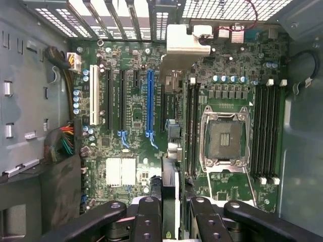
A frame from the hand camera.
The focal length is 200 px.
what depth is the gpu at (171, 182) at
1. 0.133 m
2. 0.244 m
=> 1.
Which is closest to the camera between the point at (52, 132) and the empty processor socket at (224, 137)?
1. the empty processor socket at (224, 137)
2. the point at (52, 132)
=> 2.
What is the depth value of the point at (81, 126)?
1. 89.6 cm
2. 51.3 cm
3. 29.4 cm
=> 3.
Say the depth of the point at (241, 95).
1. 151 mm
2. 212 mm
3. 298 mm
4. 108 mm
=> 3.
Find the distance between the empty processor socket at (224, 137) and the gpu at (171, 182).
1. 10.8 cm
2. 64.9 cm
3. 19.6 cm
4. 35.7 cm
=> 3.
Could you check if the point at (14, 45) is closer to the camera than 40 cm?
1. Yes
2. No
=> 1.
